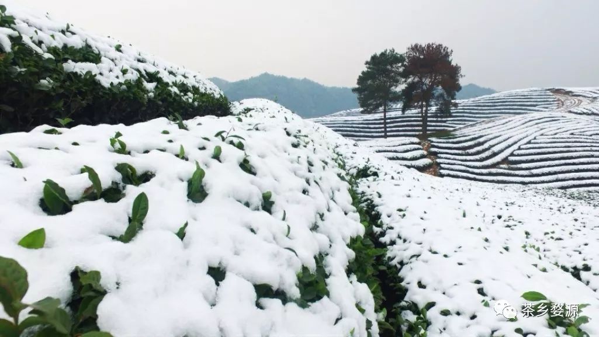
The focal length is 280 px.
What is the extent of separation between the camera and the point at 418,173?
13.4 meters

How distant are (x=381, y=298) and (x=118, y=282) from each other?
113 inches

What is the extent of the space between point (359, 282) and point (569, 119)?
4334 centimetres

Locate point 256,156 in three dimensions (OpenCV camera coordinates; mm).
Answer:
(-449, -129, 2994)

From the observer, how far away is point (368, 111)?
34.2 m

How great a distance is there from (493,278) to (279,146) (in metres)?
2.96

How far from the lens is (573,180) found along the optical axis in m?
19.8

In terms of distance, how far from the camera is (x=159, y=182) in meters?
1.89

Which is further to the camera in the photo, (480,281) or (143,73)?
(143,73)

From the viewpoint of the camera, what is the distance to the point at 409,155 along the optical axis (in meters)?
23.6

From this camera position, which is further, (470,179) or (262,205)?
(470,179)

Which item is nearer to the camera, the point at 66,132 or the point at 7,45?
the point at 66,132

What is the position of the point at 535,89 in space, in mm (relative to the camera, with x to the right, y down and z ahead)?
(51810, -17441, 62375)

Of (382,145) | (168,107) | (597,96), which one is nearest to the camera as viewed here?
(168,107)

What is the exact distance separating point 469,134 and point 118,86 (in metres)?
35.2

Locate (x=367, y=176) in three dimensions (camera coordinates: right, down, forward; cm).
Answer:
(177, 20, 736)

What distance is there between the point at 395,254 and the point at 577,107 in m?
58.8

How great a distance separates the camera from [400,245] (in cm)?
409

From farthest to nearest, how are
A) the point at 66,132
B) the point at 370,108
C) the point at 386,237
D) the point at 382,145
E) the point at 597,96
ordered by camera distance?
the point at 597,96, the point at 370,108, the point at 382,145, the point at 386,237, the point at 66,132

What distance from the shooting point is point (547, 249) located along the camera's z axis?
648 centimetres

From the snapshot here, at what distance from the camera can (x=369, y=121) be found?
44344 mm

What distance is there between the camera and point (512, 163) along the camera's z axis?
23.4 m

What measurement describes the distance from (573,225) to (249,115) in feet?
32.4
